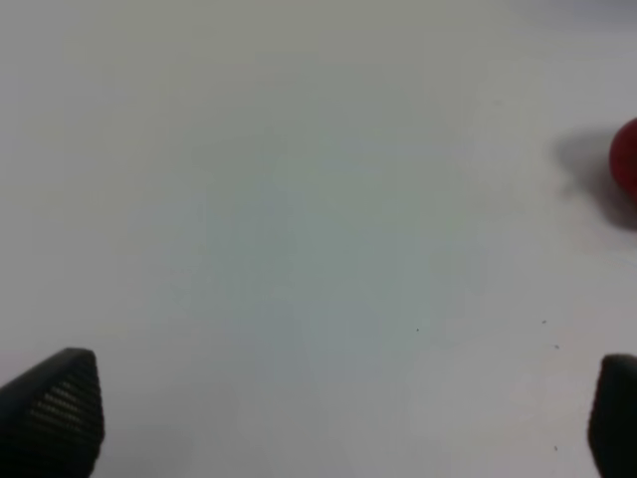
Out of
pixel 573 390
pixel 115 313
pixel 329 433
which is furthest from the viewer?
pixel 115 313

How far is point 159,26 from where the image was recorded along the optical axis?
48.0 centimetres

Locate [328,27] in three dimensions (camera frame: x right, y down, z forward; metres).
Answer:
(0.004, -0.171, 0.483)

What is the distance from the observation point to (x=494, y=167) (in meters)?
0.418

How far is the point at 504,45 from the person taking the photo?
47.6cm

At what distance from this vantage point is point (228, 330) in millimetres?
357

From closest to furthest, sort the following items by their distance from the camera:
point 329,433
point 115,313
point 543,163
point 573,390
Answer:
point 573,390
point 329,433
point 115,313
point 543,163

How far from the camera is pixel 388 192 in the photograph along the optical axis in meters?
0.407

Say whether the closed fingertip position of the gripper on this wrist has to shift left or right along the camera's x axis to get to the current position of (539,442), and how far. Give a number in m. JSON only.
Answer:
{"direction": "right", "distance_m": 0.040}

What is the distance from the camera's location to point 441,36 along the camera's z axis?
1.573 feet

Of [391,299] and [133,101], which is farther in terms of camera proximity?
[133,101]

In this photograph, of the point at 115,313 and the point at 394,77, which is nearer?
the point at 115,313

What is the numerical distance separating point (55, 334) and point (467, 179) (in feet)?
0.911

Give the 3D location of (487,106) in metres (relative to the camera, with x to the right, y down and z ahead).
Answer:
(0.120, -0.100, 0.445)

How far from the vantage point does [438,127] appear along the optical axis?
1.425 ft

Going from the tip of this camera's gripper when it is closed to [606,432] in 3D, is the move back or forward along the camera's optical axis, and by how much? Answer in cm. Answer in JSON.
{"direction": "back", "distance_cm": 2.2}

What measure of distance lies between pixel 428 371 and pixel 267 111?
0.715 feet

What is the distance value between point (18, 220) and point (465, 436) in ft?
0.996

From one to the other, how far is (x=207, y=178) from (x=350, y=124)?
0.109 m

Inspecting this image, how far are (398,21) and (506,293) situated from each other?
24.4 cm

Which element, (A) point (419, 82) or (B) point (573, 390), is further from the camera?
(A) point (419, 82)

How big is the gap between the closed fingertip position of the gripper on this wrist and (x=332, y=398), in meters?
0.222

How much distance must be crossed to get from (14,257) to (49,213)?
3.5cm

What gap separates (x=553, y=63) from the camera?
1.532ft

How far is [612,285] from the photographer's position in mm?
376

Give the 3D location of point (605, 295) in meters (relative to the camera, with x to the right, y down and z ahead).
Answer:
(0.172, 0.032, 0.372)

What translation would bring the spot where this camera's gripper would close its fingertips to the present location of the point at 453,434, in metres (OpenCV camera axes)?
(0.067, 0.074, 0.206)
